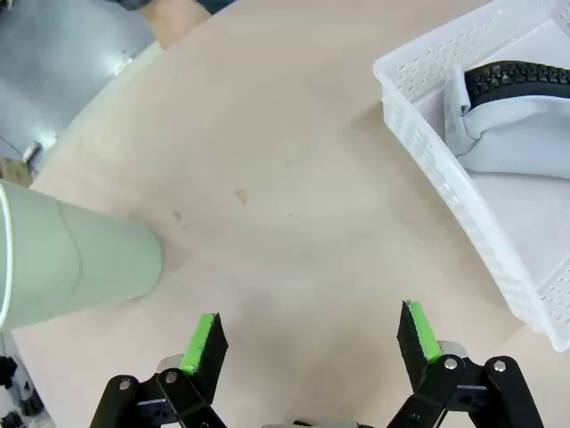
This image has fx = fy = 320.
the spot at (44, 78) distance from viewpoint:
43.4 in
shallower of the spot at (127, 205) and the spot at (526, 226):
the spot at (526, 226)
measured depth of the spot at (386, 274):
9.1 in
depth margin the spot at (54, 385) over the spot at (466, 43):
3.2 in
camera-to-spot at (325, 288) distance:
9.4 in
